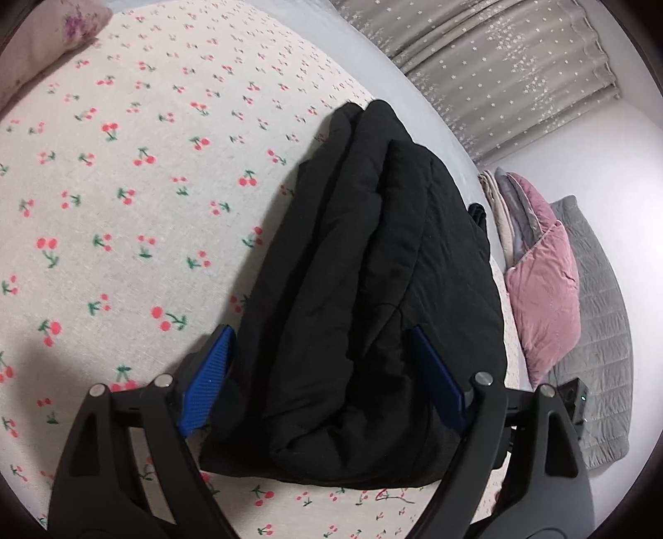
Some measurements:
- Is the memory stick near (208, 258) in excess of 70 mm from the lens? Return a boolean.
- I don't see the memory stick anywhere in the frame.
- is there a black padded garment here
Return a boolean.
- true
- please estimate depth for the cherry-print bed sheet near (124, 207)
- The cherry-print bed sheet near (124, 207) sits about 100 mm away.
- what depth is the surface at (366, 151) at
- Depth: 164 mm.
